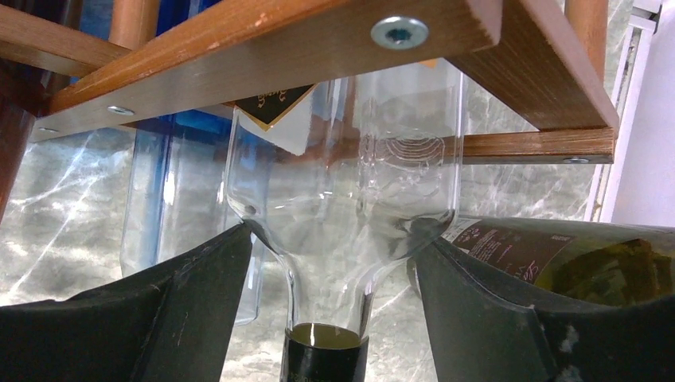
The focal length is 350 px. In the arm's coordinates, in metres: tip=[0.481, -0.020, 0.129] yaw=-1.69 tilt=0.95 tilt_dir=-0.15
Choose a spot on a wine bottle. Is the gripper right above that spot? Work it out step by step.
Wine bottle: at (601, 263)
Where the gripper would land: (330, 232)
Gap right in the picture ~ 0.077 m
Gap up in the picture ~ -0.006 m
Picture right, in the arm's axes = (cos(yaw), sin(yaw)) = (cos(-1.69), sin(-1.69)) = (-0.119, -0.993)
Picture up, in the arm's axes = (-sin(yaw), cos(yaw)) = (0.993, -0.119)
Move = gap right * picture right + gap up * picture up = 0.077 * (-0.119, -0.993) + (-0.006) * (0.993, -0.119) = (-0.015, -0.076) m
Target = tip + move = (0.481, -0.020) + (-0.015, -0.076) = (0.466, -0.096) m
Distance to move = sqrt((-0.015)**2 + (-0.076)**2) = 0.077 m
Lined up (within 0.02 m)? 0.077 >= 0.02, so no
